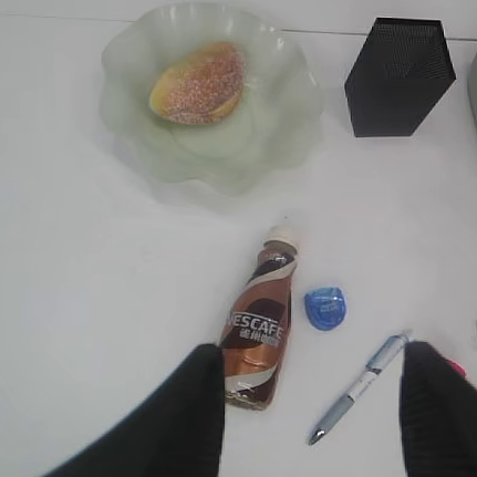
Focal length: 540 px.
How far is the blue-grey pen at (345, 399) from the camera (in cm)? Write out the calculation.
Real size ≈ 14.5 cm
Edge pixels: (308, 442), (407, 330)
Size in the image = √((407 − 308)² + (442 − 330)²) = 149 px
Depth = focal length × real size / size in the image = 540 × 14.5 / 149 = 52.6 cm
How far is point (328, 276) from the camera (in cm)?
54.9
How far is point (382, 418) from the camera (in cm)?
51.1
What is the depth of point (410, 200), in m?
0.601
